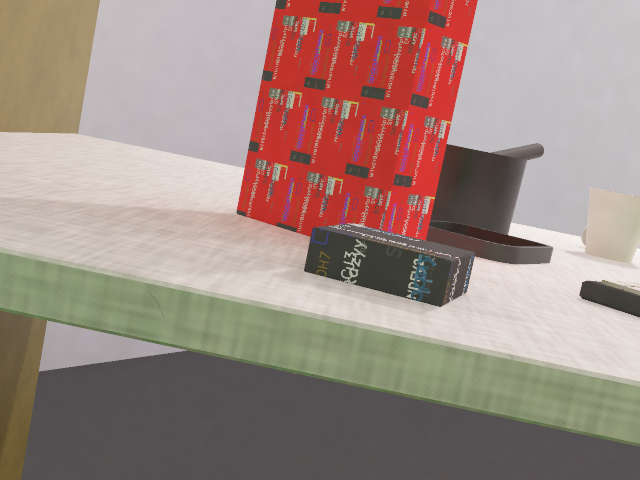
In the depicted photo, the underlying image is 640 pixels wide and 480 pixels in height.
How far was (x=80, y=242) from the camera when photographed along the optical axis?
1.533 ft

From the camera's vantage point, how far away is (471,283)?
0.610 m

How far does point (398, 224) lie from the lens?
65.3cm

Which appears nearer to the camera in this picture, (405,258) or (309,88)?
(405,258)

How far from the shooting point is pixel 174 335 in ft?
1.352

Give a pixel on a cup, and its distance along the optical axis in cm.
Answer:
(613, 225), 103.3 cm

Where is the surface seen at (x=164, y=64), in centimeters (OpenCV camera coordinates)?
(-57.6, -65.0, 326.6)

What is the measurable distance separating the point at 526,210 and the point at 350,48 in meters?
3.528

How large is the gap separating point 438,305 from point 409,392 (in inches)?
3.64

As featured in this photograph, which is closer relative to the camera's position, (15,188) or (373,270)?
(373,270)

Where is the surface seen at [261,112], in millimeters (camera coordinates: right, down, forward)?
(-48, -105, 725)

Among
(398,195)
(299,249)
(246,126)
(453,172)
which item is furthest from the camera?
(246,126)

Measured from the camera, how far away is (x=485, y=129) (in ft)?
13.729

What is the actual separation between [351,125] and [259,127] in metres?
0.097

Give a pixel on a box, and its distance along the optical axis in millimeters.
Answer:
[390, 263], 499 millimeters

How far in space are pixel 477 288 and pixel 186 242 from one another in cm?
19.7

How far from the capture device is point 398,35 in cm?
63.7

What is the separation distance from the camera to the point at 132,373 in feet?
10.847

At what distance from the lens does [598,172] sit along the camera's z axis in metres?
3.886
